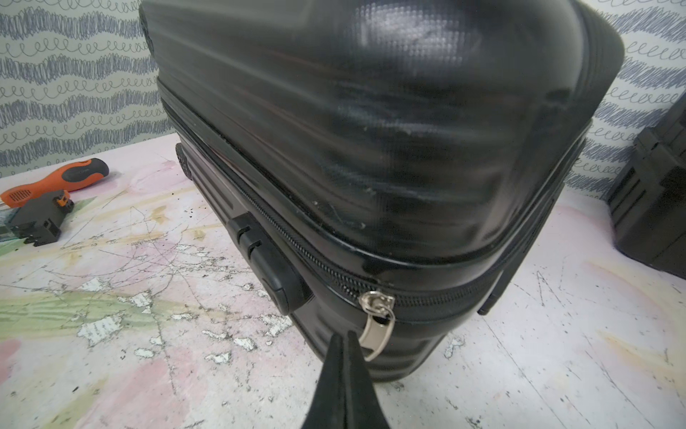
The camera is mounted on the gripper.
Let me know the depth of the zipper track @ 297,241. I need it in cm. about 10.9 centimetres
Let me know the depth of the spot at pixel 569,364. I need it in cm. about 20.2 centimetres
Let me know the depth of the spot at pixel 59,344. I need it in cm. about 18.5 centimetres
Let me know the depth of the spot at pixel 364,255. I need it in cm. about 8.4 centimetres
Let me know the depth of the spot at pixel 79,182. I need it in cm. about 32.7 centimetres
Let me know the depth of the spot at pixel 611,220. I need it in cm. about 37.6 centimetres
